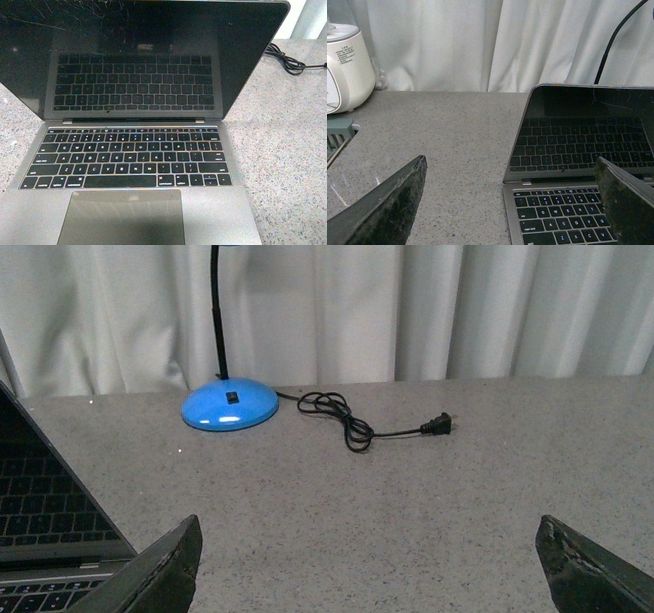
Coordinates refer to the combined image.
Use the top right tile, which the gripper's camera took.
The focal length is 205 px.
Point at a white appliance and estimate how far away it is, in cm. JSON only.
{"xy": [345, 67], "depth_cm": 43.9}
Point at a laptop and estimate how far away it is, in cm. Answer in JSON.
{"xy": [572, 169], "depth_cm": 32.5}
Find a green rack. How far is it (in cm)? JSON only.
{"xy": [337, 134], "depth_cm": 45.8}
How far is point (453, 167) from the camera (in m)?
0.37
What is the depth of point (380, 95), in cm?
58.2
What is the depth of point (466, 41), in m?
0.55
